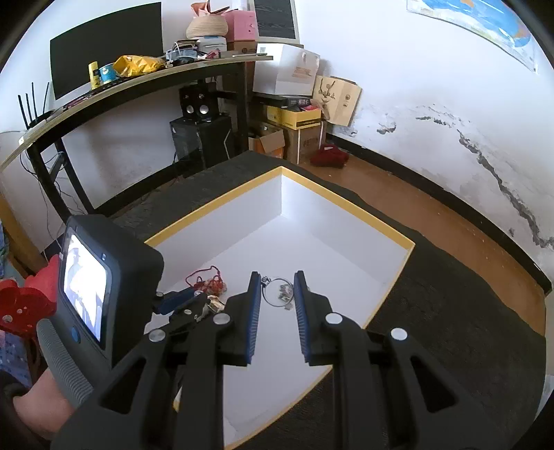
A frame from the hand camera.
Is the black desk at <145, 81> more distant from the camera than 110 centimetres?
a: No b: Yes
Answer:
a
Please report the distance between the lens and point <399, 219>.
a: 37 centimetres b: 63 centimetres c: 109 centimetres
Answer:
c
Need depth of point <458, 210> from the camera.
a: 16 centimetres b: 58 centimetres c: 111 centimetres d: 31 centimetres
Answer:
c
